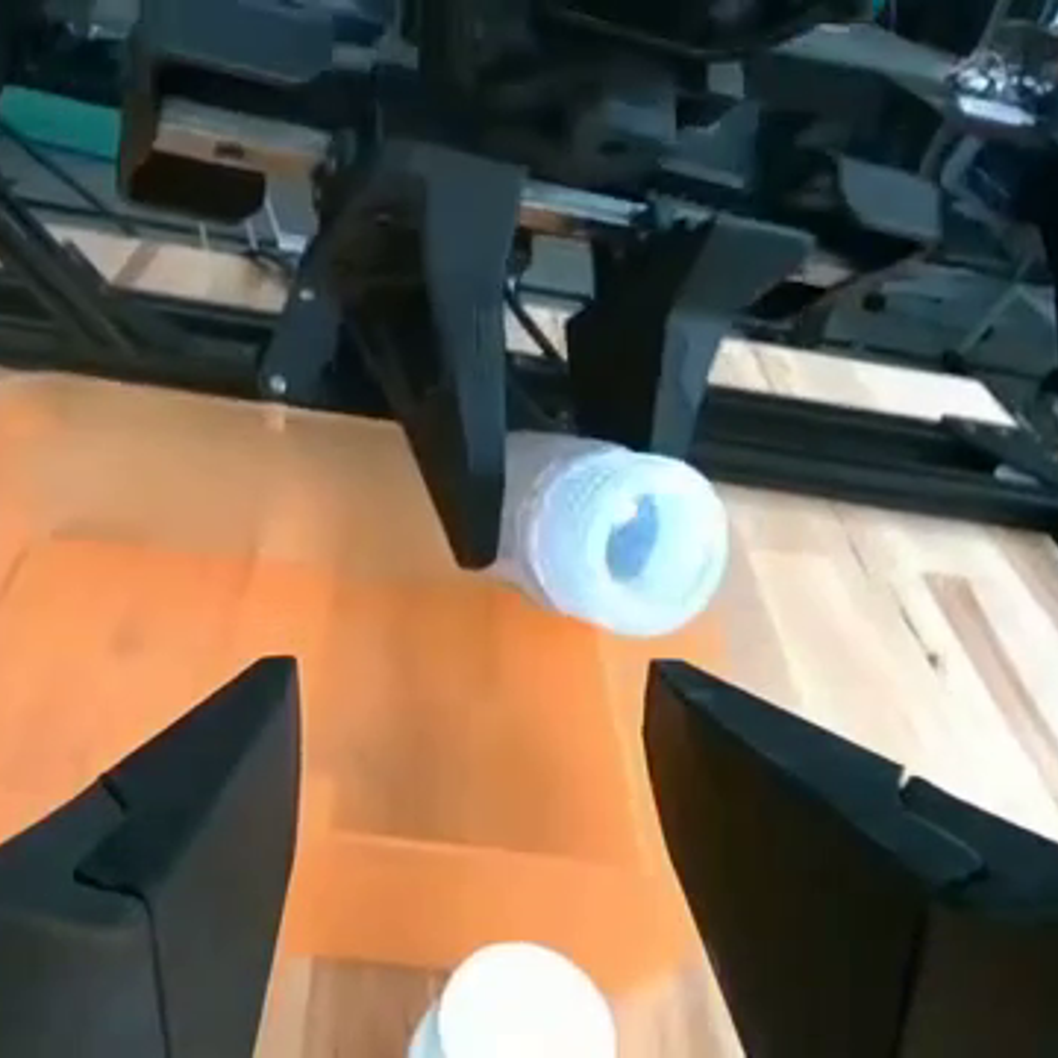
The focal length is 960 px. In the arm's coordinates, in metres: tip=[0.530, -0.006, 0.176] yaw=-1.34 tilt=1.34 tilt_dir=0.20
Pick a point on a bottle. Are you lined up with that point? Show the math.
Bottle: at (621, 545)
Where the gripper would land, going straight down: below the image
Gap right in the image ≈ 0.033 m
Gap up in the image ≈ 0.060 m
Image right, in the arm's axes = (cos(yaw), sin(yaw)) = (cos(-1.34), sin(-1.34)) = (0.229, -0.973)
Image up, in the arm's axes = (-sin(yaw), cos(yaw)) = (0.973, 0.229)
Move = gap right · image right + gap up · image up = 0.033 · (0.229, -0.973) + 0.060 · (0.973, 0.229) = (0.066, -0.018) m
Goal = tip + move = (0.530, -0.006) + (0.066, -0.018) = (0.596, -0.024) m
Length of the move = √(0.066² + (-0.018)²) = 0.068 m
Lined up (within 0.02 m)? 0.068 ≥ 0.02, so no
